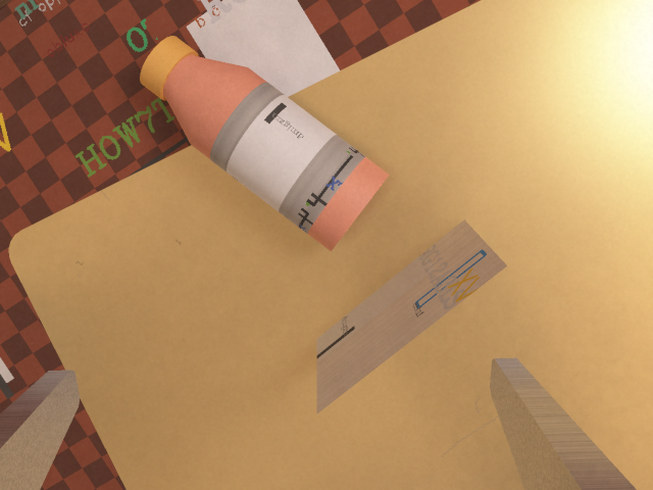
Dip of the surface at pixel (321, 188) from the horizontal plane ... 3 deg
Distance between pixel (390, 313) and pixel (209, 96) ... 14 cm
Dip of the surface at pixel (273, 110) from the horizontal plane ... 42 deg
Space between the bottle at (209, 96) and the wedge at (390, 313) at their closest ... 4 cm
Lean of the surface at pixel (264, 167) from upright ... 71 deg
